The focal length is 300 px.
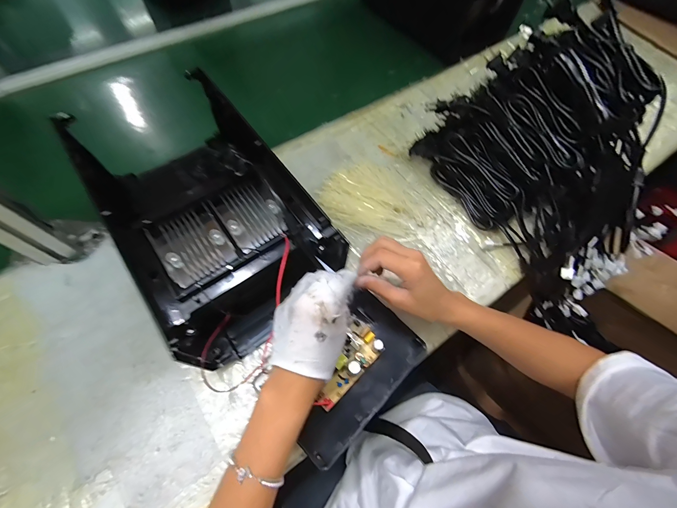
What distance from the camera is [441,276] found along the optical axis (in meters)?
0.446

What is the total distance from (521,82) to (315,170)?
345 mm

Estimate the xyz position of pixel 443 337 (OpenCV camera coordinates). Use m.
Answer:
(0.142, 0.113, 0.406)

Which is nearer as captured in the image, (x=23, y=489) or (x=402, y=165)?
(x=23, y=489)

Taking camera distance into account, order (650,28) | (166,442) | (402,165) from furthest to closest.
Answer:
(650,28) > (402,165) > (166,442)

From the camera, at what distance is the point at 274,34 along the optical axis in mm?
768

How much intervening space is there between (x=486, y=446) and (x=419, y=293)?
23.6 centimetres

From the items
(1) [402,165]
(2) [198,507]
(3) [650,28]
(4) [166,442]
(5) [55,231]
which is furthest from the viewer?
(3) [650,28]

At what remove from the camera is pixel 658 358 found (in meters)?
0.769

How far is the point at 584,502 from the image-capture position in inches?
8.82

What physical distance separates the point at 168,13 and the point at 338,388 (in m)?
1.005

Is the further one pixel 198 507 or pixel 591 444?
pixel 591 444

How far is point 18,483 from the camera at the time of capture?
1.038ft

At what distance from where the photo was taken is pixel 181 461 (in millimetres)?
332

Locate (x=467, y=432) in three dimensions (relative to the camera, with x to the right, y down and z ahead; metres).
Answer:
(0.194, 0.268, 0.449)

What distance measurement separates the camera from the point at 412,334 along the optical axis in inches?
15.55

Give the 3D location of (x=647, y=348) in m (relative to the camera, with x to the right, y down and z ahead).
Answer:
(0.800, 0.244, 0.775)

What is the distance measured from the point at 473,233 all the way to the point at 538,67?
256mm

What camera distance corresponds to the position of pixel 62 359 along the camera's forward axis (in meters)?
0.372

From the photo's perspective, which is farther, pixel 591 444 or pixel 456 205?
pixel 456 205

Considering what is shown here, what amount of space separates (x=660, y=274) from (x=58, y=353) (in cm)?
116.6

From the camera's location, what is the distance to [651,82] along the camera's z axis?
37.1cm

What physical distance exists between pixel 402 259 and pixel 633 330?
85.0 centimetres
